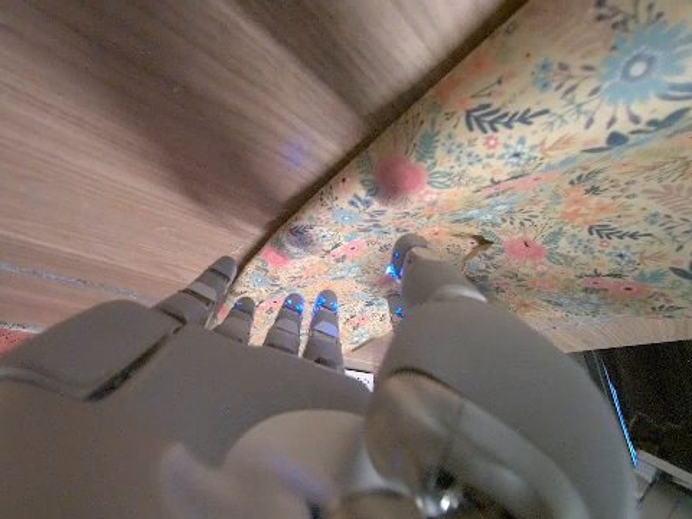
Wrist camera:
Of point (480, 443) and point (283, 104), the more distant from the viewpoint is point (283, 104).
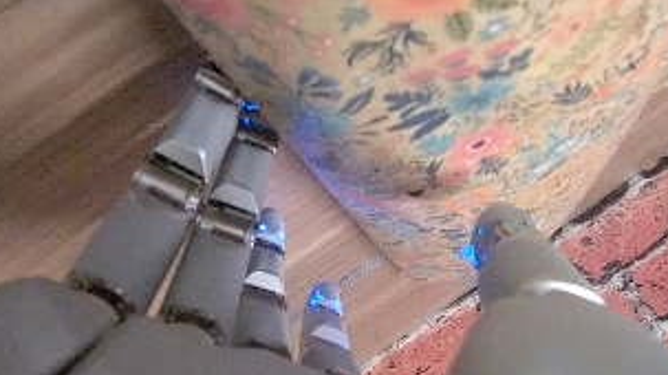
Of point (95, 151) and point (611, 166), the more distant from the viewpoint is point (611, 166).
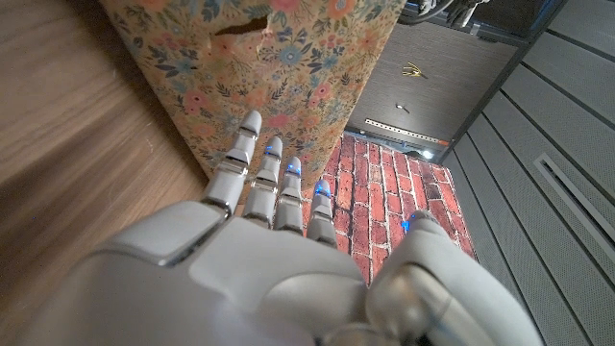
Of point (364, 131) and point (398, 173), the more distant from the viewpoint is point (364, 131).
